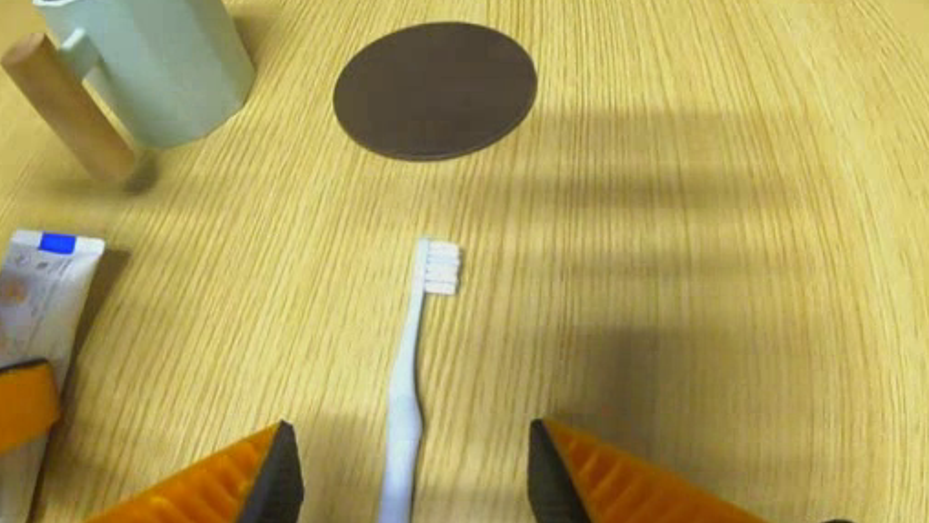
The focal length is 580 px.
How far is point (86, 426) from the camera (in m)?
0.185
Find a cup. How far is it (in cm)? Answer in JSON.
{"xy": [141, 24], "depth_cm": 21.9}
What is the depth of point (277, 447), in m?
0.130
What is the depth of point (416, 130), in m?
0.246
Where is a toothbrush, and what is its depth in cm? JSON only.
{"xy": [434, 253], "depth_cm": 20.3}
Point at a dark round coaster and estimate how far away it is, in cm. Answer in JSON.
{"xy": [434, 94], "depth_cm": 25.8}
